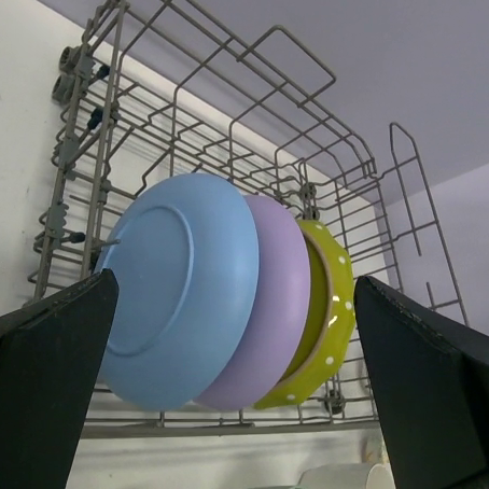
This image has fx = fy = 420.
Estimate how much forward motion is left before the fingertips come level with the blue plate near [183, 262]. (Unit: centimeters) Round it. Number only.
9
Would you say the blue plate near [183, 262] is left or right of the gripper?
left
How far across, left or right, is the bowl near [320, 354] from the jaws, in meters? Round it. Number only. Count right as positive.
+0.06
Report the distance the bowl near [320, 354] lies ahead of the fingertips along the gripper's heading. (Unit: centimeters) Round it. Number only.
7
